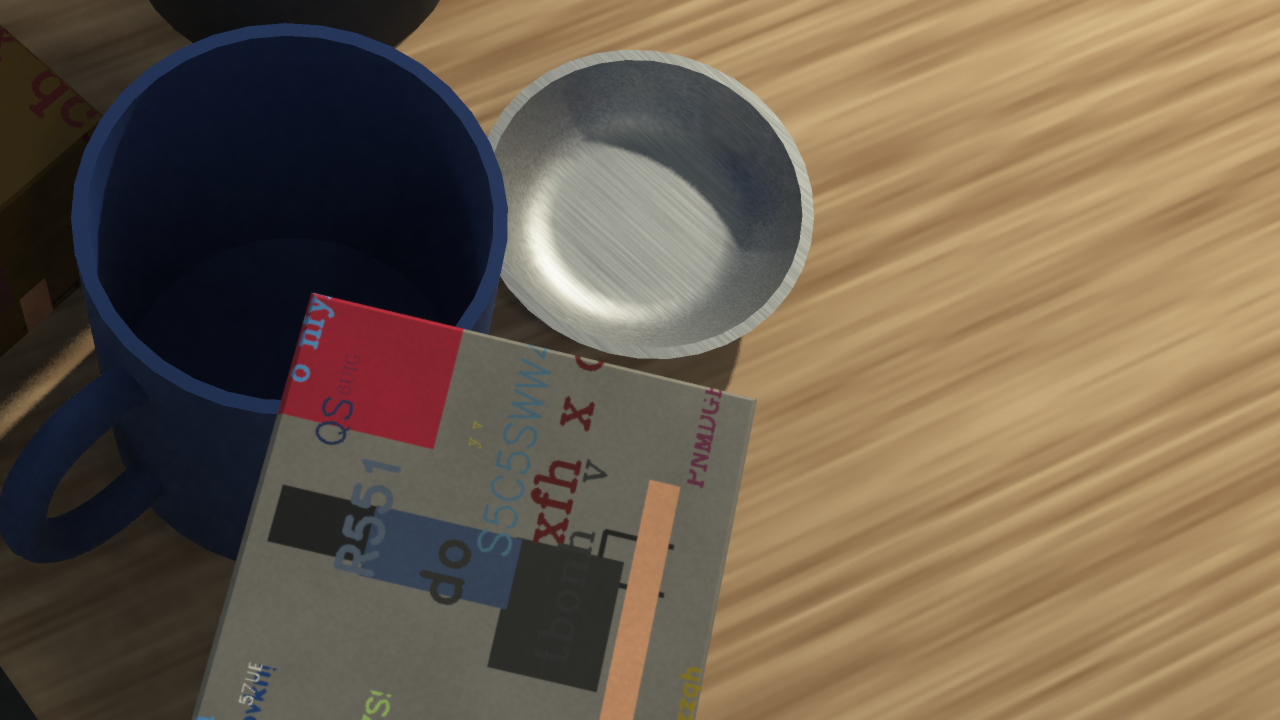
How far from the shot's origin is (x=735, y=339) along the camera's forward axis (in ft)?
1.867

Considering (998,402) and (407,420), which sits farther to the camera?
(998,402)

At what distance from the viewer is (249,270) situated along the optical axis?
1.881 feet

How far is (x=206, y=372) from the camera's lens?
1.843 ft

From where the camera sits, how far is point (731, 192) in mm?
599

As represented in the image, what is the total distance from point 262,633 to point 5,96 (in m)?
0.231

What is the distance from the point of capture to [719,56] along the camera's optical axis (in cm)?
61.9

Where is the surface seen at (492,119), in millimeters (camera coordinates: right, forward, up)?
(-38, 602, 63)

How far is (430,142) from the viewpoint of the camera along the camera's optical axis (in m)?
0.506

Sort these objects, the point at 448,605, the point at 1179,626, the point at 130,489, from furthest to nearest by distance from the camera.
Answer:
the point at 1179,626, the point at 130,489, the point at 448,605

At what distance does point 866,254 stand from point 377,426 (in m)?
0.287

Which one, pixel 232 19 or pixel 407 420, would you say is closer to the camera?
pixel 407 420

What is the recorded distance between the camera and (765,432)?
0.580 m

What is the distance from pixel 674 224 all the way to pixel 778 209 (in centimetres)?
2.7

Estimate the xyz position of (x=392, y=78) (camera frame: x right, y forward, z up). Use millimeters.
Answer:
(-53, 492, 60)

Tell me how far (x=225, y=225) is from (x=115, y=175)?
0.243ft

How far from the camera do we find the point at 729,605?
562 millimetres
